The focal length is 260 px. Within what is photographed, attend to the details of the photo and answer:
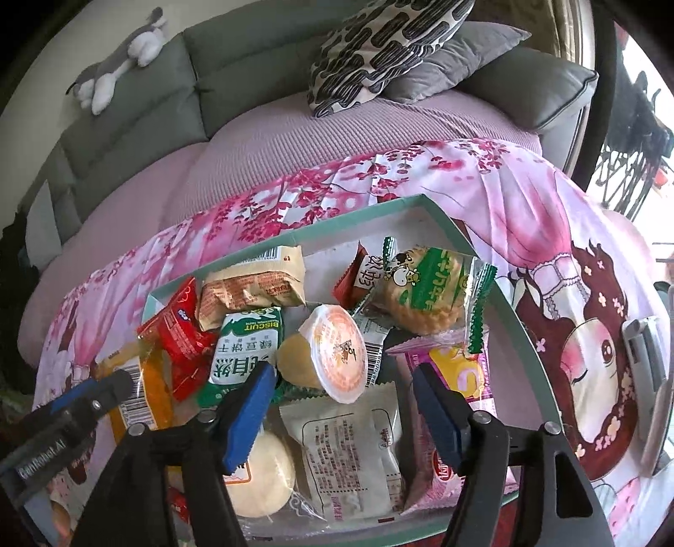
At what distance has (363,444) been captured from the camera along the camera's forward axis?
114 mm

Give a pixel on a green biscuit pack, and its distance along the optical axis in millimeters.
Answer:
[249, 353], 140 millimeters

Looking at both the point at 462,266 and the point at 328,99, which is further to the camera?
the point at 328,99

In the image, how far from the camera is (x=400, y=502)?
0.334 ft

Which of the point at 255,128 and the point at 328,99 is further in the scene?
the point at 255,128

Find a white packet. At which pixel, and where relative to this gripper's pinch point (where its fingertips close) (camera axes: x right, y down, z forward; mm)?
(354,446), offset (5, 38, -15)

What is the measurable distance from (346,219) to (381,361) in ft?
0.409

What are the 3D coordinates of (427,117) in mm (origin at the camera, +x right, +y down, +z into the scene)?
(147, -309, 350)

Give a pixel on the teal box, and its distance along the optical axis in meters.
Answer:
(451, 233), 0.187 meters

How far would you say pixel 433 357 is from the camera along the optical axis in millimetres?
130

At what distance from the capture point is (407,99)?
36.4cm

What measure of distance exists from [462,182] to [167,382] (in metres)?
0.348

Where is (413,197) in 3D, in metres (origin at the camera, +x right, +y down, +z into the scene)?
(0.063, -0.086, 0.208)

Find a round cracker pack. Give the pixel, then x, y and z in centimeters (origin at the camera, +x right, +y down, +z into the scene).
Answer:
(426, 294), at (4.5, -0.1, 13.3)

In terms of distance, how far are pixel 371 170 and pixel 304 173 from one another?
0.089m

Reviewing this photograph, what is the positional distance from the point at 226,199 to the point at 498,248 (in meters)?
0.345

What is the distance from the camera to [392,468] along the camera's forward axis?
0.108 metres

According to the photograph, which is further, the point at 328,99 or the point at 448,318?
the point at 328,99

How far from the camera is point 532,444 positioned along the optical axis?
0.057 metres

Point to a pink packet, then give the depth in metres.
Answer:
(455, 378), 0.117 metres

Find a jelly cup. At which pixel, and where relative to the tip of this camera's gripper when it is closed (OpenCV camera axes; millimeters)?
[324, 358], offset (-9, -10, -20)

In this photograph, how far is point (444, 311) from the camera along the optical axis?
12.8 cm

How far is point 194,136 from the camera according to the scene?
67.4cm
